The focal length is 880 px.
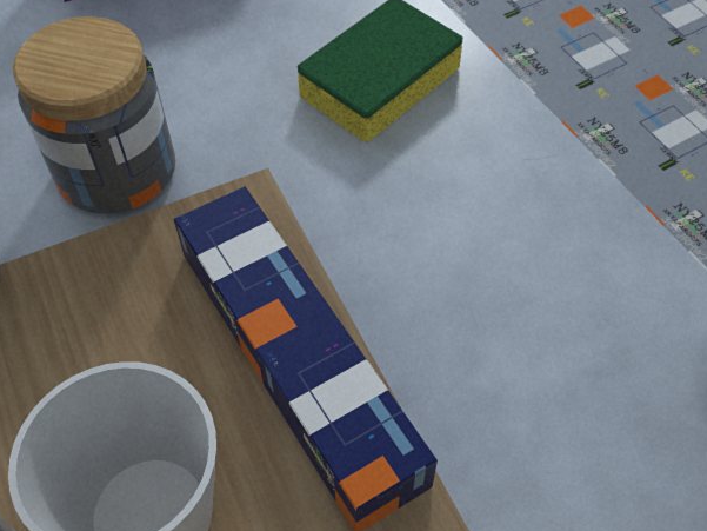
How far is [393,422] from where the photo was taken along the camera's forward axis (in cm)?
41.3

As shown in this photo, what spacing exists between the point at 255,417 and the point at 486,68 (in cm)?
29.1

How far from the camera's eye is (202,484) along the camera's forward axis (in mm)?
354

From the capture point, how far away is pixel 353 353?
1.420 feet

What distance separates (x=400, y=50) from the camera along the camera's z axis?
56.7 cm

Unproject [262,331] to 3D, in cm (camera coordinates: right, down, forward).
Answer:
(-4.5, 3.3, 44.0)

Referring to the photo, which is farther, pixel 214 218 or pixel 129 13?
pixel 129 13

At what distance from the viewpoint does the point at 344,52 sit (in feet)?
1.857

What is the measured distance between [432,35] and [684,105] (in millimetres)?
1084

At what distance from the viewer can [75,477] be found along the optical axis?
40.7cm

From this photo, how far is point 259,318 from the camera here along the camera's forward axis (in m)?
0.444

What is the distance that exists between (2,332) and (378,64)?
274mm

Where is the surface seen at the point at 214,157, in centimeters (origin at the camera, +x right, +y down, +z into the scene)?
(-8.7, -6.8, 55.5)

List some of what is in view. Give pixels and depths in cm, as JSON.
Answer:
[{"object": "jar", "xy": [95, 113], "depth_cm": 46.1}, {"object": "box", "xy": [306, 360], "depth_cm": 43.1}, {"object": "cup", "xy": [118, 469], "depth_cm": 43.2}]

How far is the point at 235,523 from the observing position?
424 mm

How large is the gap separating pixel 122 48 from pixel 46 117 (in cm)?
5.4
